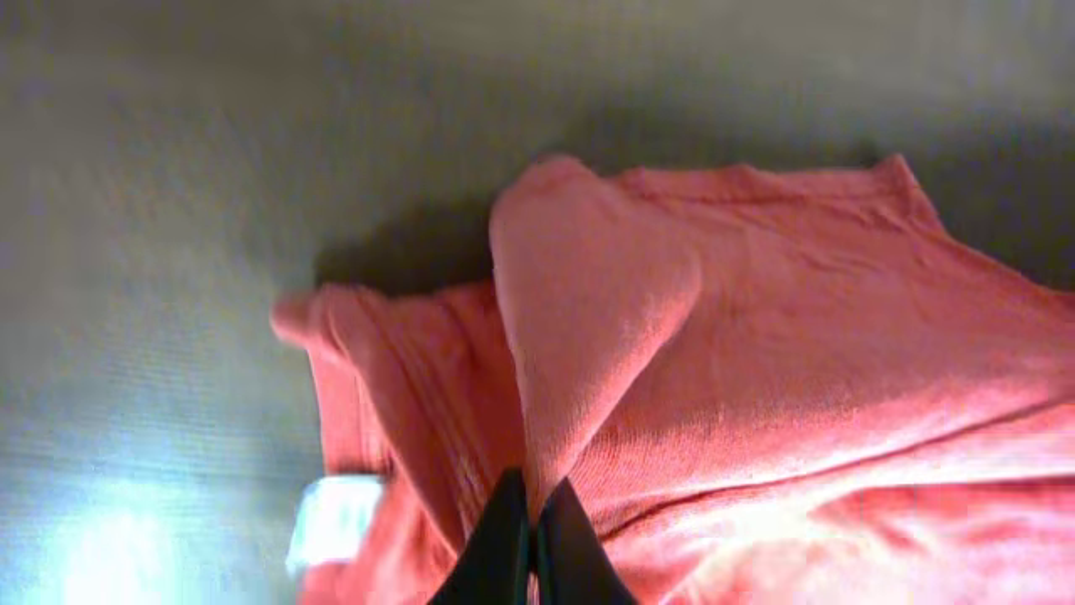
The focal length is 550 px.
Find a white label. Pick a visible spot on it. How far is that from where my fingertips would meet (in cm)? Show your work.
Where the fingertips would meet: pixel (533, 496), depth ~ 9.5 cm
White label: pixel (338, 515), depth ~ 21.3 cm
Ahead = object depth - fingertip depth = 21.3 - 9.5 = 11.8 cm
Right of the fingertips ~ -7.8 cm
Down from the fingertips ~ 4.9 cm
Distance = sqrt(ahead**2 + right**2 + down**2) = sqrt(11.8**2 + (-7.8)**2 + 4.9**2) = 15.0 cm
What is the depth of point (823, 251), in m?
0.217
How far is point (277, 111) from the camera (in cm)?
17.8
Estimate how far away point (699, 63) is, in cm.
19.8
